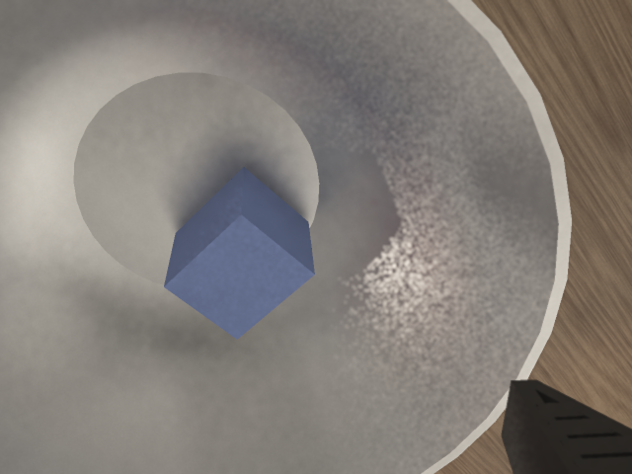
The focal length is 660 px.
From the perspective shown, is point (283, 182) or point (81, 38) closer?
point (81, 38)

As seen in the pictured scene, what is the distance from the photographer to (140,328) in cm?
23.5

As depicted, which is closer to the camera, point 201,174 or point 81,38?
point 81,38

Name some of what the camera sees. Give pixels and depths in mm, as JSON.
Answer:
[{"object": "block", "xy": [240, 255], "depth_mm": 192}, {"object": "bowl", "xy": [96, 179], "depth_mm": 210}]

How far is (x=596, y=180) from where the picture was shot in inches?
8.99

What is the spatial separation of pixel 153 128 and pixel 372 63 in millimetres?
71

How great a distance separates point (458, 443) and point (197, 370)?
0.311ft

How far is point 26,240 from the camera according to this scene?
0.212m

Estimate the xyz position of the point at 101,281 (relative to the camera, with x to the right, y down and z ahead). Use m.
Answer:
(-0.075, 0.016, 0.228)

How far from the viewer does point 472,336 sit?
0.649ft

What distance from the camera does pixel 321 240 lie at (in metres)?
0.227

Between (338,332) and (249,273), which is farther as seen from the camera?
(338,332)

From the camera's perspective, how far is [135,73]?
19.3 centimetres

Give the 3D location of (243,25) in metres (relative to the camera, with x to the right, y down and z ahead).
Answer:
(-0.020, -0.058, 0.182)

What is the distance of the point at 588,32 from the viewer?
0.202m

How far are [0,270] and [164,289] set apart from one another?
0.055 m

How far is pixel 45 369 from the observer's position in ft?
0.717

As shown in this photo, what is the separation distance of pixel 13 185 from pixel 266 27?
3.67 inches
